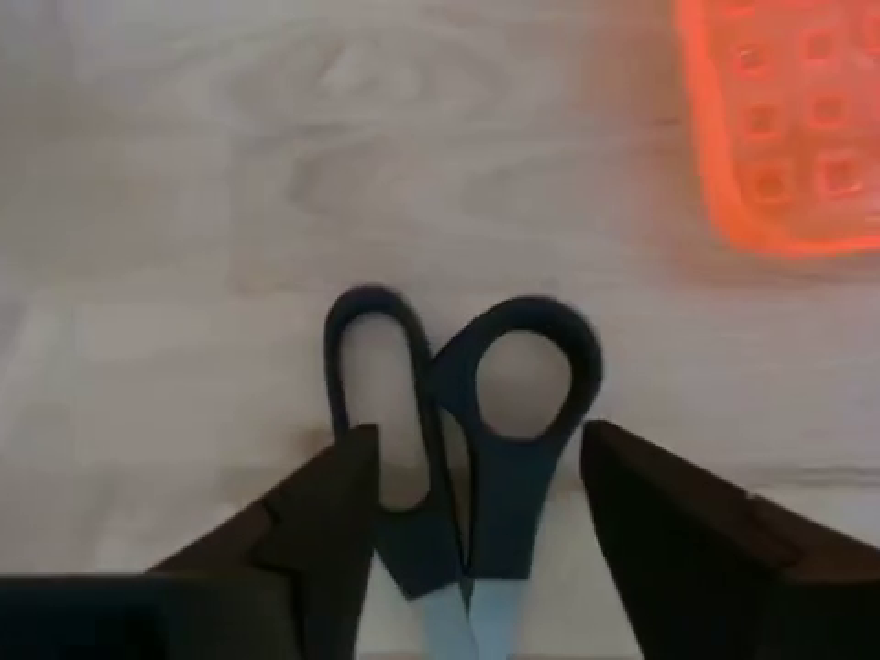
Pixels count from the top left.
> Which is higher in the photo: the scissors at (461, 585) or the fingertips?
the fingertips
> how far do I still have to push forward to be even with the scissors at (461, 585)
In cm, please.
3.6
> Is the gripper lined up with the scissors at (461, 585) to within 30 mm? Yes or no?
no
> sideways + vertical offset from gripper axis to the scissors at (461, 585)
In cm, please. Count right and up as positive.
(0.1, -6.8)
